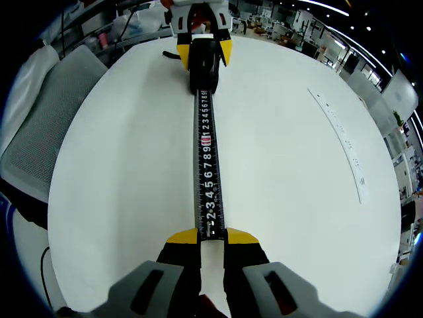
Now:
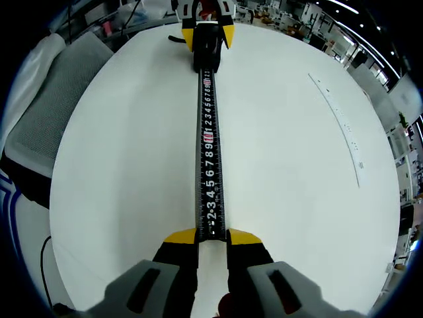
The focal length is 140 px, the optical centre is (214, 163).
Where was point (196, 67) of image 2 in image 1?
[192, 88]
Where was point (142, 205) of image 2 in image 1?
[142, 238]
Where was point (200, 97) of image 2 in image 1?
[198, 122]
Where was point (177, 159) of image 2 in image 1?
[175, 191]
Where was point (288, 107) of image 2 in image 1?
[289, 128]
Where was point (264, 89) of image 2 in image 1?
[264, 108]
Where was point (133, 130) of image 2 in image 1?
[128, 158]
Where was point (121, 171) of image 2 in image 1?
[118, 201]
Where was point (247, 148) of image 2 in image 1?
[248, 177]
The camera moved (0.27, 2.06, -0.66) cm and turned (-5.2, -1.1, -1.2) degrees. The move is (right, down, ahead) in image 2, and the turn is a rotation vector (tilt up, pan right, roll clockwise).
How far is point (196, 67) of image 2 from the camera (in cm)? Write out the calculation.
Same point in image 1: (192, 88)
Lens distortion: too large to triangulate
Depth ≈ 19.8 cm
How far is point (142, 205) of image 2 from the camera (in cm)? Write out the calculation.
Same point in image 1: (142, 238)
Lens distortion: too large to triangulate
Depth ≈ 13.2 cm
